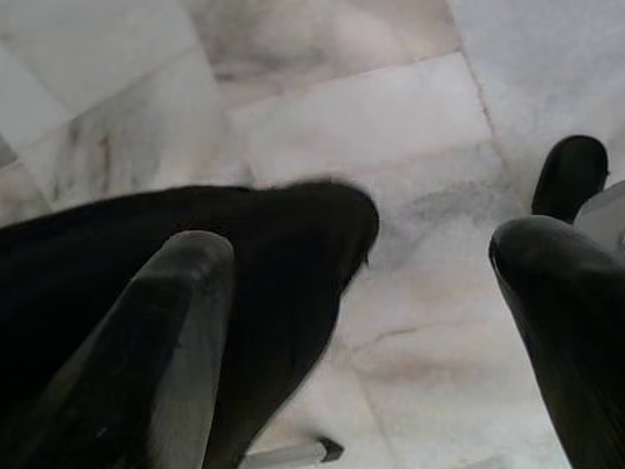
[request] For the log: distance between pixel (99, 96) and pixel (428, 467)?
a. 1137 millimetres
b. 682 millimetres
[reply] b. 682 millimetres
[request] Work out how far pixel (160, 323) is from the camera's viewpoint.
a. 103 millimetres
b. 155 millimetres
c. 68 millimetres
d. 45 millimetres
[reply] c. 68 millimetres
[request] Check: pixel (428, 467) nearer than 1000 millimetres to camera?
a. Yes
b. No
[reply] a. Yes
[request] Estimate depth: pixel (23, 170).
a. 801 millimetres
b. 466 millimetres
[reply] a. 801 millimetres
